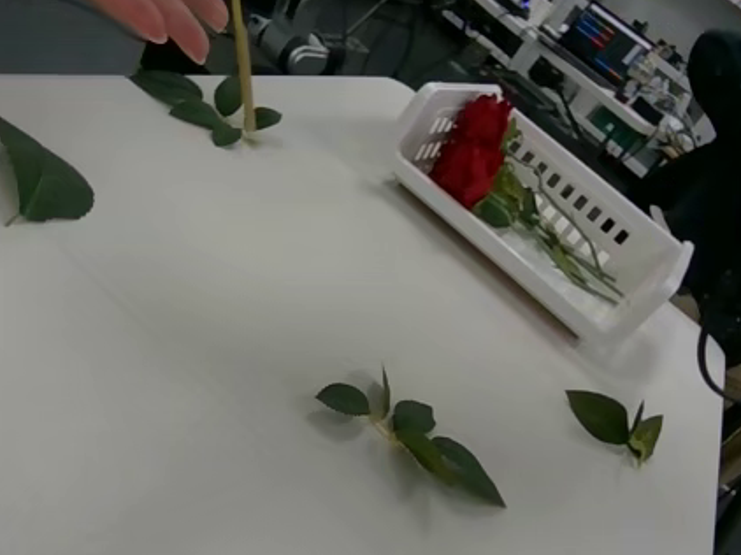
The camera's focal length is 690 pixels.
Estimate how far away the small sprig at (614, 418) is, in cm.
69.7
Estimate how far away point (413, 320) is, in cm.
63.7
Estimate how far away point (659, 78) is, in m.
2.920
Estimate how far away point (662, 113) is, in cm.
288.3
